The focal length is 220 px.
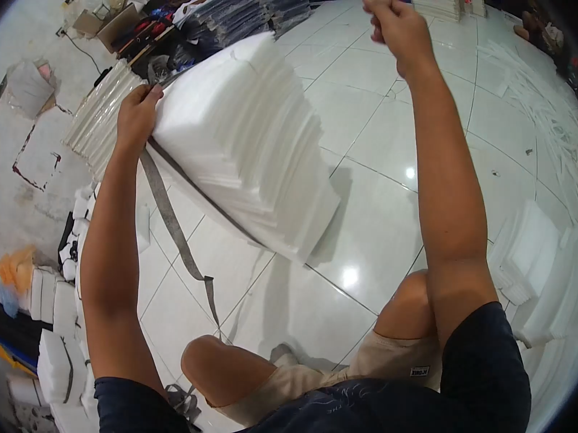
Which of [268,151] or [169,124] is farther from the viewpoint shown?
[268,151]

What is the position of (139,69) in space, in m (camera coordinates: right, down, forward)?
(-1.320, -1.343, 1.323)

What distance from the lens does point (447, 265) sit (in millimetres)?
207

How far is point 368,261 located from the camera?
663 mm

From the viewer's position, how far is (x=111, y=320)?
17.9 centimetres

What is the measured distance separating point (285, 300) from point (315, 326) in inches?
5.14

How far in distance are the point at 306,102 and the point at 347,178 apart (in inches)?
15.05

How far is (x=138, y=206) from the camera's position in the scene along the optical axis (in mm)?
1125

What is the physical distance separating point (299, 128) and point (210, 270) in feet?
2.154

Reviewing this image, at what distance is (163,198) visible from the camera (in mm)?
399

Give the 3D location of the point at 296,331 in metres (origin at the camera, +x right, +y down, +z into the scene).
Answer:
(0.028, 0.361, 0.631)

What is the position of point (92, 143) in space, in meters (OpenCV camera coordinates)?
(-1.295, -0.495, 0.971)

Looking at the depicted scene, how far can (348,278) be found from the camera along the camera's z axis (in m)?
0.661

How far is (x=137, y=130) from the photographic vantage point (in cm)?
24.0

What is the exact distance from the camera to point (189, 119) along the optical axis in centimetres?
22.8

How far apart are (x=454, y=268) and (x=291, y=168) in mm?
315

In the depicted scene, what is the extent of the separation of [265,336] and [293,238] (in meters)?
0.387

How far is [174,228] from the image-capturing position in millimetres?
446

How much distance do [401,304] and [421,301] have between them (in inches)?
1.33
